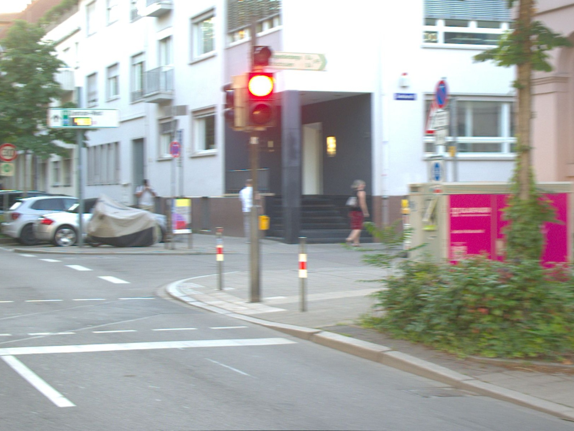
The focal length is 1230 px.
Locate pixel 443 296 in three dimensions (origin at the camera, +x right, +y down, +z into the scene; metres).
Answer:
(1.52, 0.78, 12.02)

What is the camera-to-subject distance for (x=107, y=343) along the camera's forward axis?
1288cm

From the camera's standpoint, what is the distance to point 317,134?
125 feet

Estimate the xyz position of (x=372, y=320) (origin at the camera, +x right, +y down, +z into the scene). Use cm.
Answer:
(97, 119, 1403)

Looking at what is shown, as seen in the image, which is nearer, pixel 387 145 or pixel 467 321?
pixel 467 321

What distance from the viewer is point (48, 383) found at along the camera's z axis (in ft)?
33.5

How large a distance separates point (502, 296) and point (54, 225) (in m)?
24.2

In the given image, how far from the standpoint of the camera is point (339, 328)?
13655 millimetres

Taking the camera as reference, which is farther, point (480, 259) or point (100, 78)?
point (100, 78)

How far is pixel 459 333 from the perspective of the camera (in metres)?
11.6

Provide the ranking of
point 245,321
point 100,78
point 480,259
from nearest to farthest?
point 480,259, point 245,321, point 100,78

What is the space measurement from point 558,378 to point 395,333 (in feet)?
8.83

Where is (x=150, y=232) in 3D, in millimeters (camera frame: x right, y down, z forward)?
(-3553, 451, 31921)

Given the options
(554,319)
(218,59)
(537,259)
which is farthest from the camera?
(218,59)

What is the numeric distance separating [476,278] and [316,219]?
23.8m

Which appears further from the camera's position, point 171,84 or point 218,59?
point 171,84

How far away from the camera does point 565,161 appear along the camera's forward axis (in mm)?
21115

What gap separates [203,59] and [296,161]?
5270mm

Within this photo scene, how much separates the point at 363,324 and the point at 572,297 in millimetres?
3388

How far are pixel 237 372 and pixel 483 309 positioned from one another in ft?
7.49

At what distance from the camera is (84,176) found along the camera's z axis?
59.5 meters

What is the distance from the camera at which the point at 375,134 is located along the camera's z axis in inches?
1334

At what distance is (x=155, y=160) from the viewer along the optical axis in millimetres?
47636
